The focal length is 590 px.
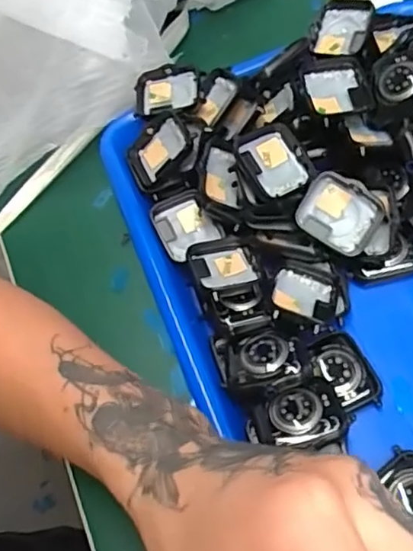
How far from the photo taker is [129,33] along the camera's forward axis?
371mm

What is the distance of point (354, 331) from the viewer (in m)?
0.326

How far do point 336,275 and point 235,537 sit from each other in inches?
7.36

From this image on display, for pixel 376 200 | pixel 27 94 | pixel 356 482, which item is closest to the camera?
pixel 356 482

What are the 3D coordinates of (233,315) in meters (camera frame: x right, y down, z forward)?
(0.015, 0.022, 0.317)

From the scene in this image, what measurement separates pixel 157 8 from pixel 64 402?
301 mm

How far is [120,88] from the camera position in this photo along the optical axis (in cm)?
38.3

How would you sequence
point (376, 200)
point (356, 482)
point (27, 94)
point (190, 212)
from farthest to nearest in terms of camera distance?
point (27, 94) > point (190, 212) > point (376, 200) > point (356, 482)

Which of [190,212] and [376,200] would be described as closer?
[376,200]

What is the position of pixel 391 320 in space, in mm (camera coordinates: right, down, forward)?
(102, 25, 326)

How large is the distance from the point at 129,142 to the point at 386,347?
0.205 metres

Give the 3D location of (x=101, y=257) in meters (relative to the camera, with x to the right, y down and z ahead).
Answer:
(-0.077, -0.014, 0.435)

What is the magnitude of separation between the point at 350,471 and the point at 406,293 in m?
0.167

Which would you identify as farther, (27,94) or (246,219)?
(27,94)

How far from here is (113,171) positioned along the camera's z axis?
1.264 ft

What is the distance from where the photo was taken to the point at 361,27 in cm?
38.5

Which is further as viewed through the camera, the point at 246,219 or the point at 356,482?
the point at 246,219

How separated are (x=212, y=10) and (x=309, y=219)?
23.8 cm

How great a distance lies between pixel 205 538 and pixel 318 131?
240 millimetres

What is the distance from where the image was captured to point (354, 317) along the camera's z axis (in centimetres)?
32.9

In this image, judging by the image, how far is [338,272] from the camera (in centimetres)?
33.7

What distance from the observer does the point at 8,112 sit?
419 millimetres

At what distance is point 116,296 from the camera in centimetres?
44.9
